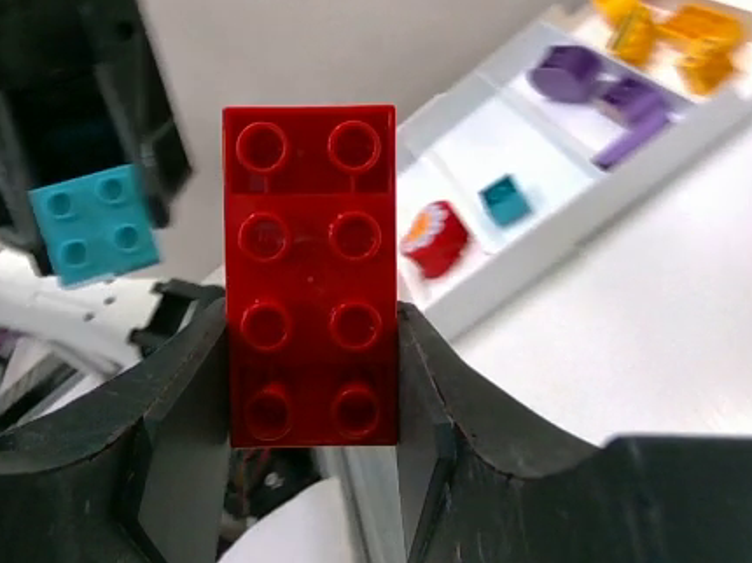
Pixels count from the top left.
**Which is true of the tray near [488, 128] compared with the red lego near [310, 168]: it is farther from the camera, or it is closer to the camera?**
farther

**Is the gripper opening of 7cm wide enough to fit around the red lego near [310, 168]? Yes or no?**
yes

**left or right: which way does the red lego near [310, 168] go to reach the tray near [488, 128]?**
right

